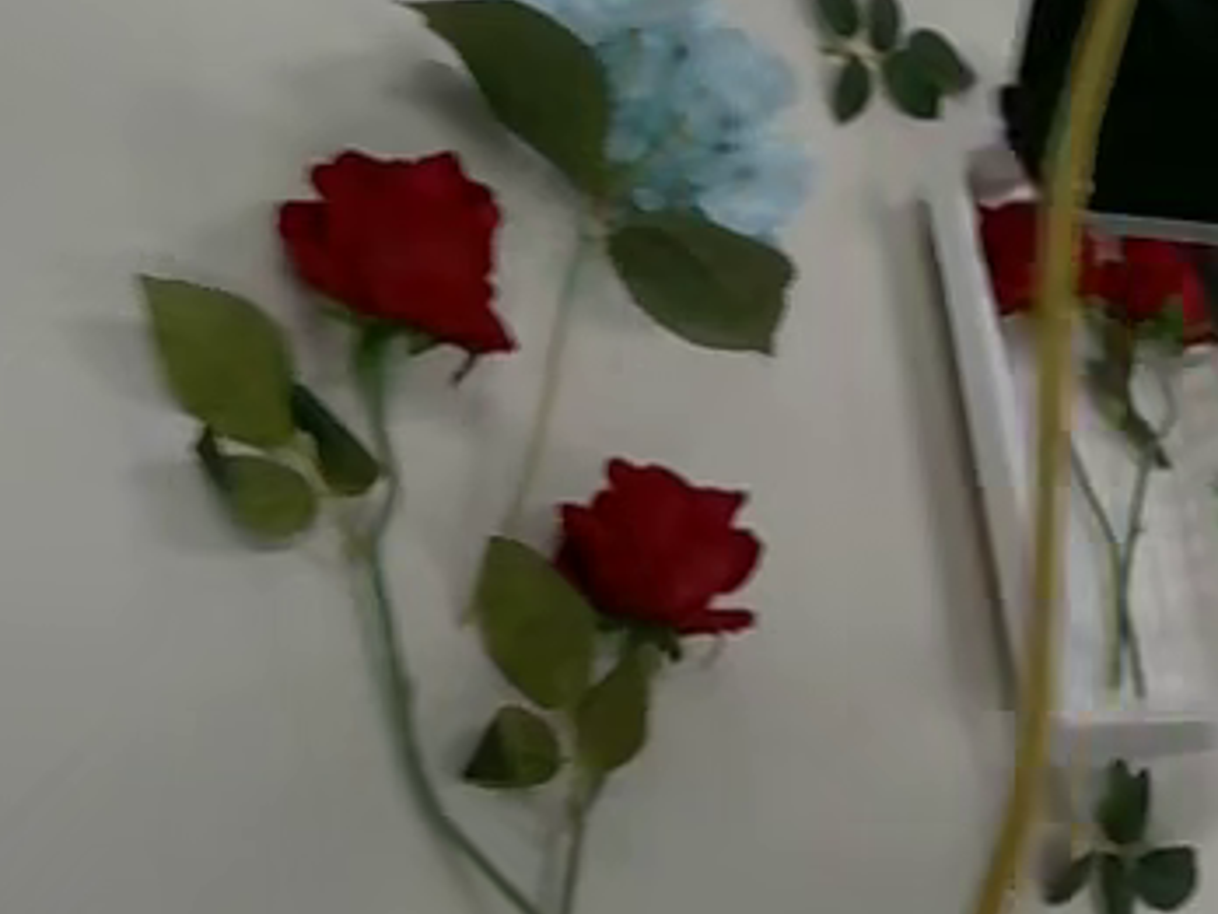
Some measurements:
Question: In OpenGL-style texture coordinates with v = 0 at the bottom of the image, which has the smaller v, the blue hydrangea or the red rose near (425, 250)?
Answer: the red rose

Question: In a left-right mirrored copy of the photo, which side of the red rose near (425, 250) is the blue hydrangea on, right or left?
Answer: left

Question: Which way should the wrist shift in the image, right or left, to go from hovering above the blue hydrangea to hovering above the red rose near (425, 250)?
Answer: left

